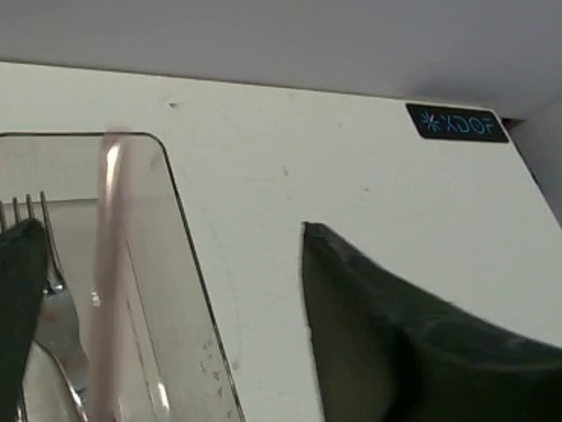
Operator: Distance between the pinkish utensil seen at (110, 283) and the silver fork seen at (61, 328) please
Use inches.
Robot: 1.3
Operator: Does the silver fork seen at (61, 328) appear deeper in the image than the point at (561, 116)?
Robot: No
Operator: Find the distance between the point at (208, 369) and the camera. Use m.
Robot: 0.241
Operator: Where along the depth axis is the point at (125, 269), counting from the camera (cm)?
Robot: 28.4
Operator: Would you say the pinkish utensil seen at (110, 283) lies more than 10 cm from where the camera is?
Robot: Yes
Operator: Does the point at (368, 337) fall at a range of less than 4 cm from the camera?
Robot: No
